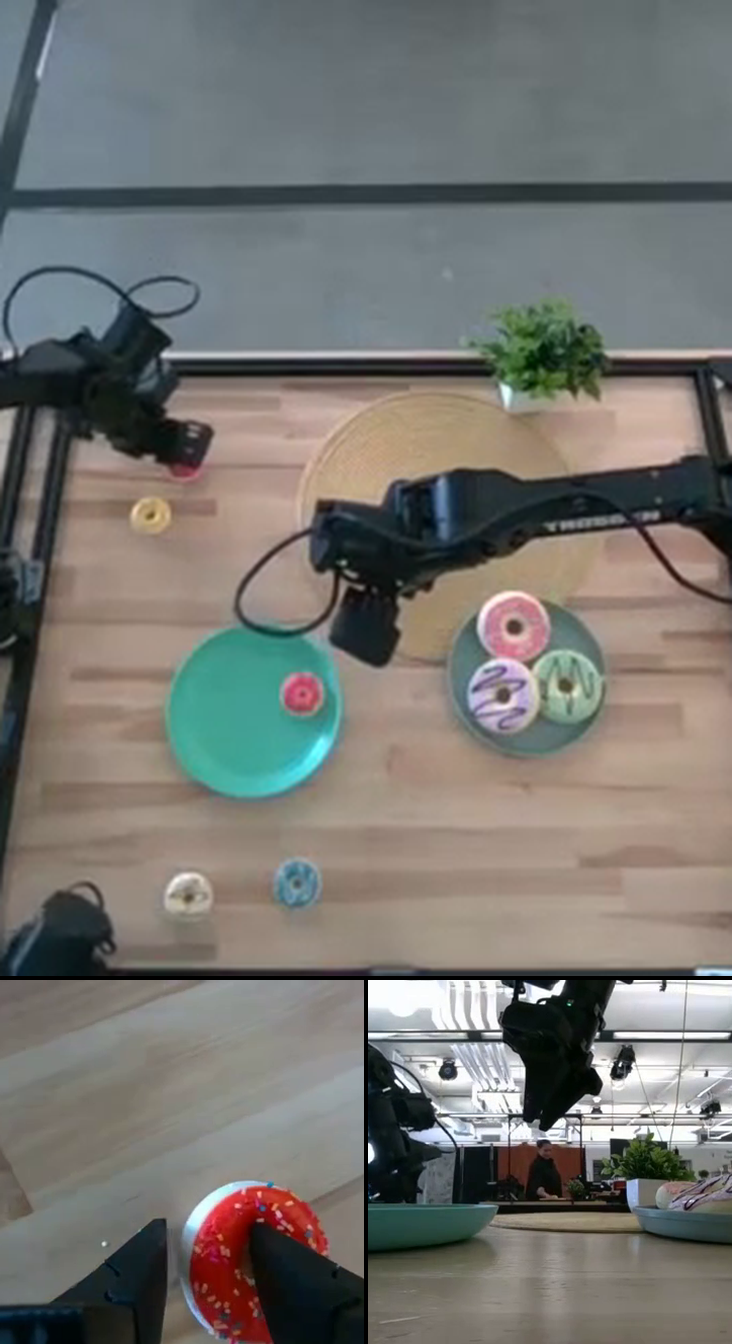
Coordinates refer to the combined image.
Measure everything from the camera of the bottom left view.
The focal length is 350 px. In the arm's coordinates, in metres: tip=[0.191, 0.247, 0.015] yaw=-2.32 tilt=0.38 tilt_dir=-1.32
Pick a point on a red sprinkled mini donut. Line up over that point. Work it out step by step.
Red sprinkled mini donut: at (278, 1218)
Going straight down, the gripper lands at: (214, 1236)
Offset right in the image ≈ 0.011 m
Offset up in the image ≈ 0.009 m
Image right, in the arm's axes = (cos(yaw), sin(yaw)) = (cos(-2.32), sin(-2.32)) = (-0.681, -0.732)
Image up, in the arm's axes = (-sin(yaw), cos(yaw)) = (0.732, -0.681)
Move = offset right × image right + offset up × image up = 0.011 × (-0.681, -0.732) + 0.009 × (0.732, -0.681) = (-0.001, -0.014) m
Goal = tip + move = (0.191, 0.247) + (-0.001, -0.014) = (0.190, 0.233) m
Distance to move = √((-0.001)² + (-0.014)²) = 0.014 m
Lined up before the move (within 0.02 m)? 0.014 < 0.02, so yes
